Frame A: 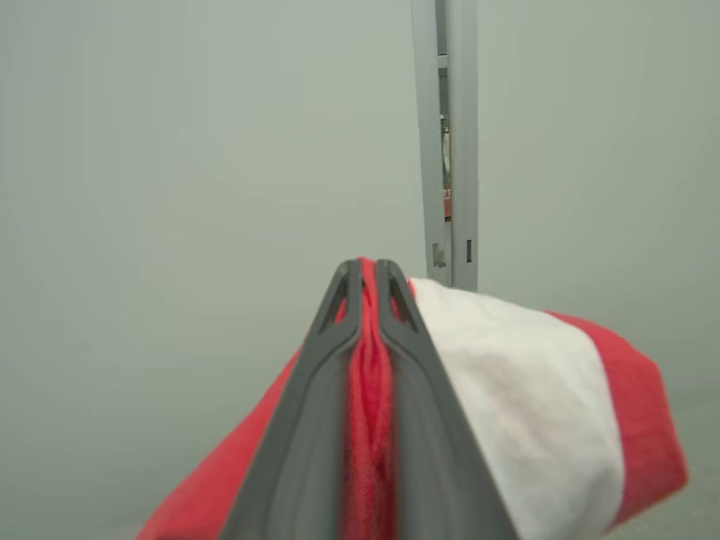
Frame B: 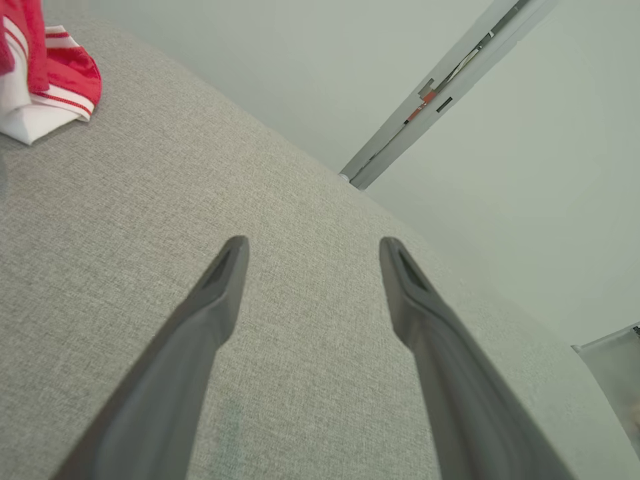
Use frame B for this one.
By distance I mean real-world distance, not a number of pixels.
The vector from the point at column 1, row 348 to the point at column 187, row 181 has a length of 6 inches.
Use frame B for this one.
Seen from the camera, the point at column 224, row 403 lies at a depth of 7 inches.
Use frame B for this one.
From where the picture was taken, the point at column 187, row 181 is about 9 inches away.
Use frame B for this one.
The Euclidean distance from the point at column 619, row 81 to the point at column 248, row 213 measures 29 inches.
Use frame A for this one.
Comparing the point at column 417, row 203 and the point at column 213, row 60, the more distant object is the point at column 417, row 203.
